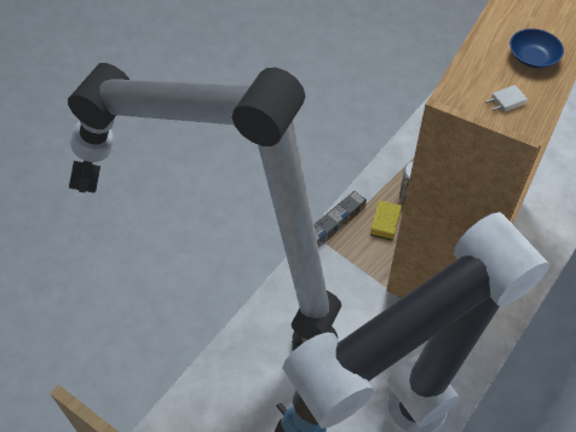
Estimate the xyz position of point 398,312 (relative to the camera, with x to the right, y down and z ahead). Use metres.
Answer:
(0.171, 0.150, 1.144)

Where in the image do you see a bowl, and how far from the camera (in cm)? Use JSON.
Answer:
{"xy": [536, 47], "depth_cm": 133.8}

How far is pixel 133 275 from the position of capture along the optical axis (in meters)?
2.673

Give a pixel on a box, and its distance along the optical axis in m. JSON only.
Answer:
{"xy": [339, 217], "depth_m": 1.861}

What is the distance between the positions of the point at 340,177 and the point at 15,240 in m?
1.233

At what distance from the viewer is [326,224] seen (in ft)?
6.065

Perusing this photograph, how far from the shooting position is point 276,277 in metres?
1.806

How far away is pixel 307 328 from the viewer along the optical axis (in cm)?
154.4

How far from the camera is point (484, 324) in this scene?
1256 mm

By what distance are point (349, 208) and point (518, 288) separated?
0.772m

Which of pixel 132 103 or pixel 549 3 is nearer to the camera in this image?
pixel 132 103

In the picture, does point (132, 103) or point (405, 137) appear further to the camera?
point (405, 137)

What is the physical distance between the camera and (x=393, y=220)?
1862 millimetres

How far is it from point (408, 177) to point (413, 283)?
11.49 inches

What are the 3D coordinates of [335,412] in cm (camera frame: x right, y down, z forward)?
(7.3, 29.9, 112.5)

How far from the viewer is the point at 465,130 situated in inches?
49.57

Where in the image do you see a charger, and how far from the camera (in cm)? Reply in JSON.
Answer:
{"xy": [508, 98], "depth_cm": 125.2}

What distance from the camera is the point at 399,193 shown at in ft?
6.332

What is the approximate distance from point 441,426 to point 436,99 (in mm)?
708

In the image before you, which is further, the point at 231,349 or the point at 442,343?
the point at 231,349
